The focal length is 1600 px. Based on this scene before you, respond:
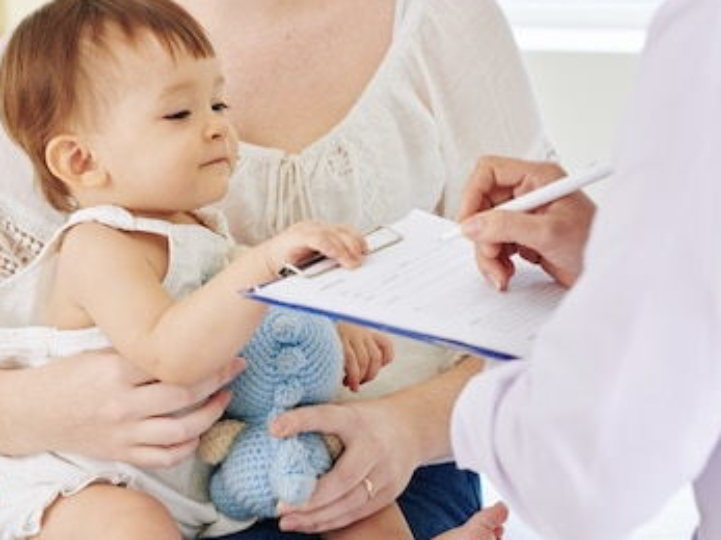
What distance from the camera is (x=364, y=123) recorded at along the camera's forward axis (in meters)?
1.68

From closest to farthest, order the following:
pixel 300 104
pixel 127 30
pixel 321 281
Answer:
pixel 321 281 < pixel 127 30 < pixel 300 104

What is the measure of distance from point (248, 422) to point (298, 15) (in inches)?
19.7

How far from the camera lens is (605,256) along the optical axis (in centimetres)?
87

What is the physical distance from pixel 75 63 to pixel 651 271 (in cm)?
76

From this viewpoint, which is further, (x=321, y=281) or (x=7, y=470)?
(x=7, y=470)

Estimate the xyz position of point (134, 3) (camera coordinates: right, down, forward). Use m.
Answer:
(-0.21, -0.24, 1.47)

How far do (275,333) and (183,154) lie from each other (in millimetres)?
182

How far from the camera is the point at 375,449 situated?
1.47 m

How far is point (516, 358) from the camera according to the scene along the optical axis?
108 cm

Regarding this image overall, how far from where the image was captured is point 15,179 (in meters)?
1.66

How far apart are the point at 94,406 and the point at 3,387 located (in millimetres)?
128

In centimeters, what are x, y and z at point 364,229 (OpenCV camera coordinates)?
(0, -4, 167)

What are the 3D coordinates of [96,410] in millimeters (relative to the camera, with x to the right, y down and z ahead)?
(-237, 126, 1444)

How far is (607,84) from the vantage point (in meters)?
2.84

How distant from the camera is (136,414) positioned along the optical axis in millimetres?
1423

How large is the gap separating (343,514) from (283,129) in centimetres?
45

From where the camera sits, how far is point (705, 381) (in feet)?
2.79

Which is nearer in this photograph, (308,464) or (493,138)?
(308,464)

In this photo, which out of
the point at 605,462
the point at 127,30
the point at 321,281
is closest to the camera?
the point at 605,462

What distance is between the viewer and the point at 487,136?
1.73 meters

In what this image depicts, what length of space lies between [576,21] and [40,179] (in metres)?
1.82

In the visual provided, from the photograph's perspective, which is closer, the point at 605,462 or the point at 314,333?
the point at 605,462
